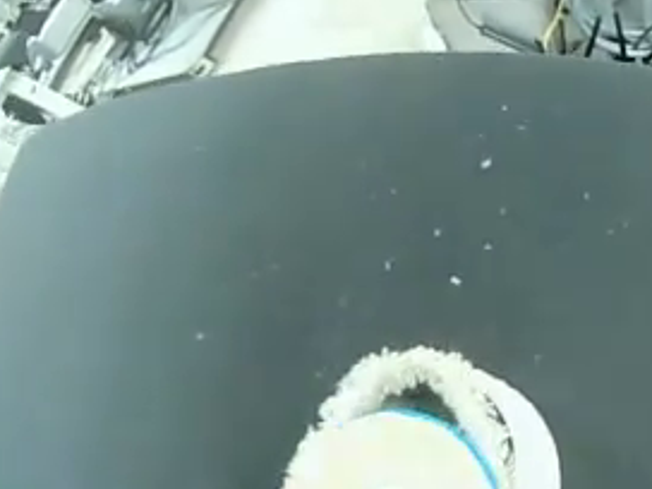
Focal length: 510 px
The distance from the camera to pixel 547,130 is 19.2 centimeters.
The actual distance between pixel 99,130 and pixel 590,367 is close to 40.7 centimeters.
The depth of pixel 478,454 is 11.6 centimeters.
Pixel 459,267 lies at a distance from pixel 478,454 of about 8.8 centimeters.
The scene depth at pixel 459,267 is 19.1 centimeters.
The Euclidean distance from pixel 240,65 to pixel 168,171 measures 144.3 centimeters.
